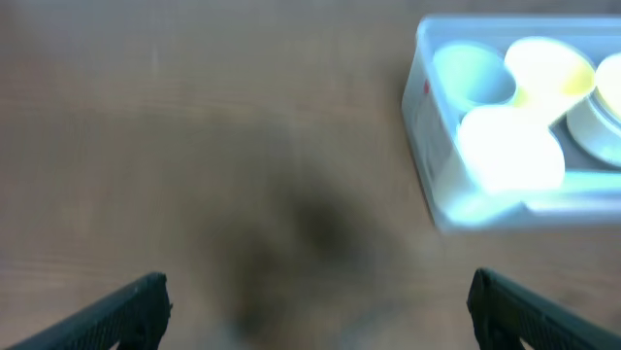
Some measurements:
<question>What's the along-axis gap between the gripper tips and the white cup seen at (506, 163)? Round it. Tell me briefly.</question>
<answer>Roughly 13 cm.</answer>
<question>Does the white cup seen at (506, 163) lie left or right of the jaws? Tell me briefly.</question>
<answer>For the white cup seen at (506, 163), it's right.</answer>
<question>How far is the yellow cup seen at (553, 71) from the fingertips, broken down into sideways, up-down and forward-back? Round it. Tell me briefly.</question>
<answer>23 cm right, 3 cm up and 24 cm forward in the hand's frame.</answer>
